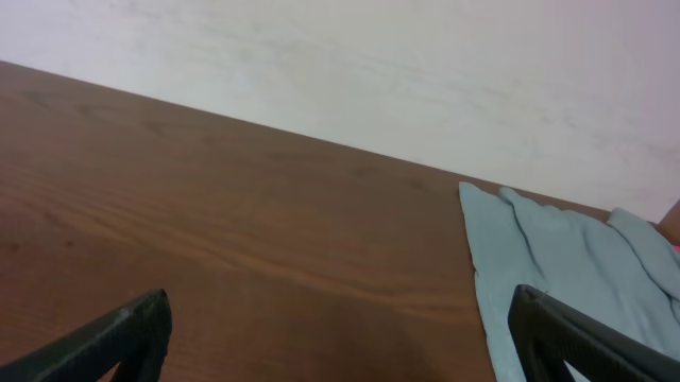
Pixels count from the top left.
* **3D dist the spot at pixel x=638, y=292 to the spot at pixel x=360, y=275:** 35.2 centimetres
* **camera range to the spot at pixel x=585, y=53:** 50.8 centimetres
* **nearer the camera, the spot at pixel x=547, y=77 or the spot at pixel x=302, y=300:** The spot at pixel x=302, y=300
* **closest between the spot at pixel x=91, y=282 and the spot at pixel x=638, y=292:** The spot at pixel x=91, y=282
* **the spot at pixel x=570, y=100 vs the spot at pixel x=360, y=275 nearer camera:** The spot at pixel x=360, y=275
